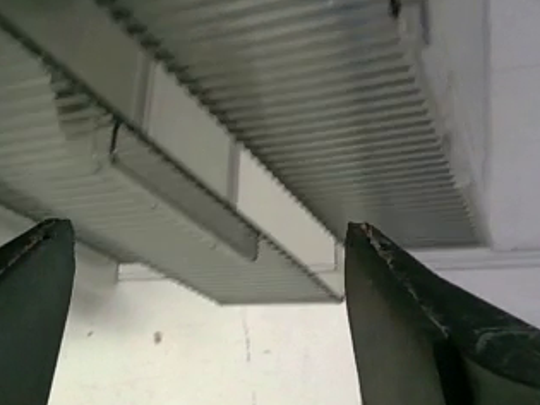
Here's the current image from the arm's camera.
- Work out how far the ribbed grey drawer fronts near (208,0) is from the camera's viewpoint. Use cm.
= 11.1
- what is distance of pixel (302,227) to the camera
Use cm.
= 21.2
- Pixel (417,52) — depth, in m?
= 0.122
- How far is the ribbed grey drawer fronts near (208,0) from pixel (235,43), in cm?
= 1.3
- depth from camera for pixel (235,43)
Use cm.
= 12.3
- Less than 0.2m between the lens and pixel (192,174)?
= Yes.
